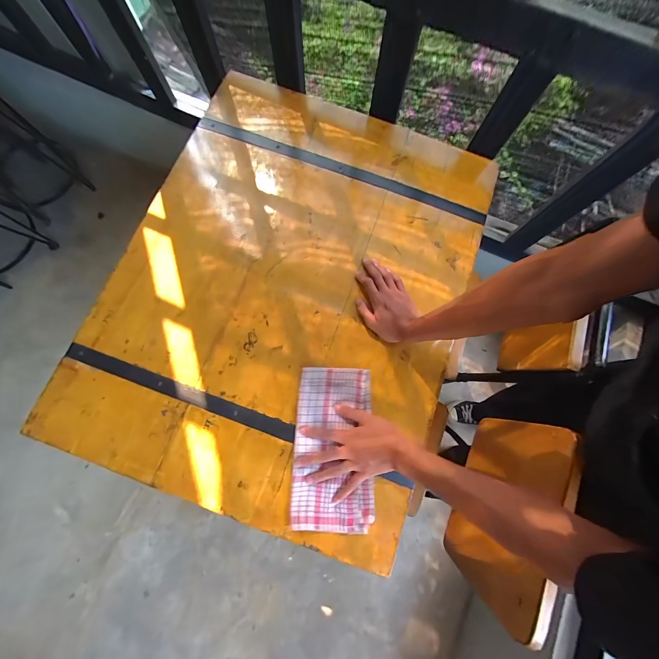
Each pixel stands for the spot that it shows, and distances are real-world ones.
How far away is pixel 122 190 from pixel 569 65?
1.84 meters

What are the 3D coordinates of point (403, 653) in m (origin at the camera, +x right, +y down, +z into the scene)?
(0.290, 1.263, 1.104)

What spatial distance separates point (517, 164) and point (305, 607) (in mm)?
1865

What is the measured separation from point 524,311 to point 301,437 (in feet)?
1.30

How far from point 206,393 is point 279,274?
0.896 feet

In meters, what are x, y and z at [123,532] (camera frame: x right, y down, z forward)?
(-0.826, 0.811, 1.133)

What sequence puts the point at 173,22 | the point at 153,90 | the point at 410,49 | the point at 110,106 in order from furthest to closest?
the point at 110,106 → the point at 153,90 → the point at 173,22 → the point at 410,49

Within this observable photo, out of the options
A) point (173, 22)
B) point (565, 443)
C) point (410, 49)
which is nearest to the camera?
point (565, 443)

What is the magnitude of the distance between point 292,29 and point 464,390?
1437 millimetres

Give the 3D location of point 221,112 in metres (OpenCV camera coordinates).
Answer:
(-0.254, -0.513, 0.669)

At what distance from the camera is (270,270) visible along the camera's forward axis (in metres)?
0.59

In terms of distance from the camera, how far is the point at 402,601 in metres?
1.15

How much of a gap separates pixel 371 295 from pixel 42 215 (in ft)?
5.70

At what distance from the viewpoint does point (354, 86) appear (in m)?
1.01

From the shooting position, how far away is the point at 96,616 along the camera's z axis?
44.41 inches

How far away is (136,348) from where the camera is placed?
54.2 centimetres

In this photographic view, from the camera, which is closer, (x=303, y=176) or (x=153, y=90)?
(x=303, y=176)

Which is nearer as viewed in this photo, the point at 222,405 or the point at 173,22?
the point at 222,405

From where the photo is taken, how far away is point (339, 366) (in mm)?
559

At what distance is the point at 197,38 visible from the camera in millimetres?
852

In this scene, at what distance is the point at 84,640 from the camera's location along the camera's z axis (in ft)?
3.63

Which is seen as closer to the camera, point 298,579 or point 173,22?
point 173,22

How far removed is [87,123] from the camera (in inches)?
50.16
